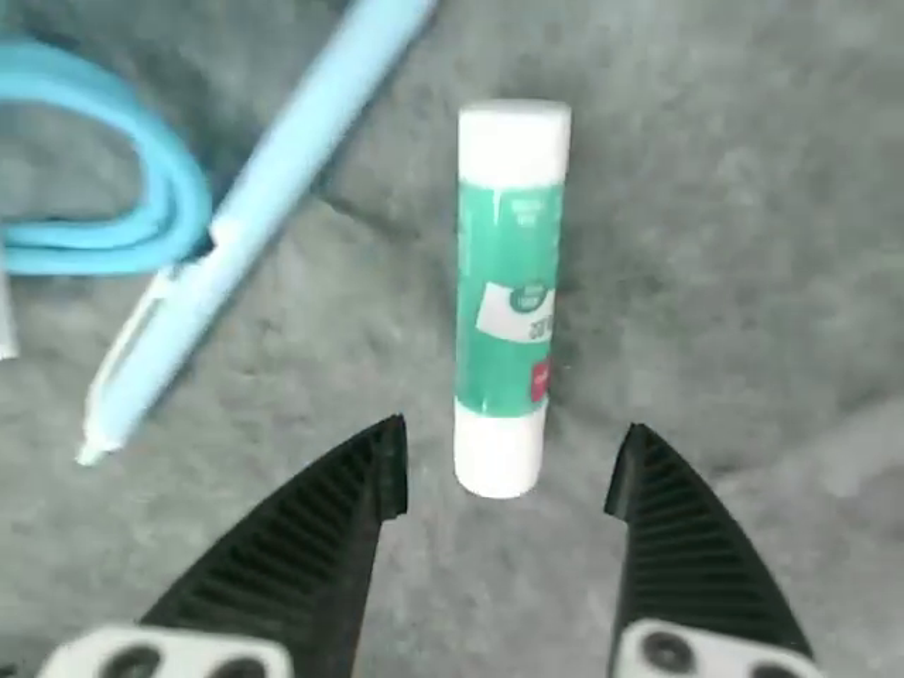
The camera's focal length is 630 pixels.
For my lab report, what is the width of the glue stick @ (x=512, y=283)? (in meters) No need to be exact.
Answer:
0.02 m
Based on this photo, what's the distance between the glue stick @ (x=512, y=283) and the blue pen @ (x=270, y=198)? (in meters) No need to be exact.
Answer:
0.05 m
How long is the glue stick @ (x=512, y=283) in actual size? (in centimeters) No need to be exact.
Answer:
9 cm
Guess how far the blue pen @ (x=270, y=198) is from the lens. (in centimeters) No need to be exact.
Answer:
13 cm
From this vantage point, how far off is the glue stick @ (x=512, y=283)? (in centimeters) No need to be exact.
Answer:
13 cm
